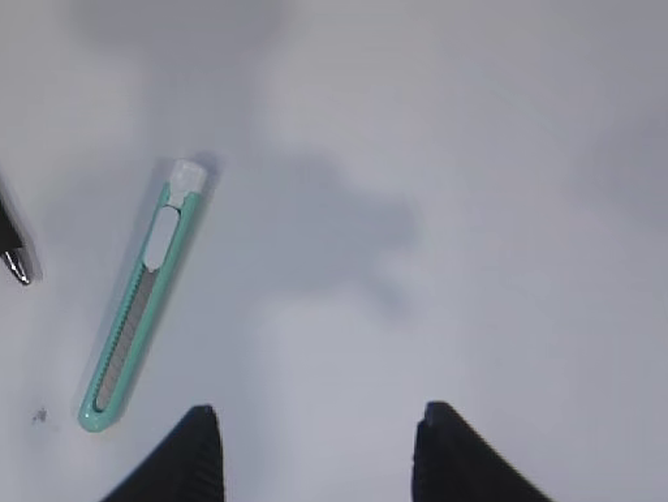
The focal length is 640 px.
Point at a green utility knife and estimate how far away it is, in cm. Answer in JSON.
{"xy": [126, 344], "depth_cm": 28.9}
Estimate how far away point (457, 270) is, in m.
0.29
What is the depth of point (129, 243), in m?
0.29
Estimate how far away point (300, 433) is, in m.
0.29
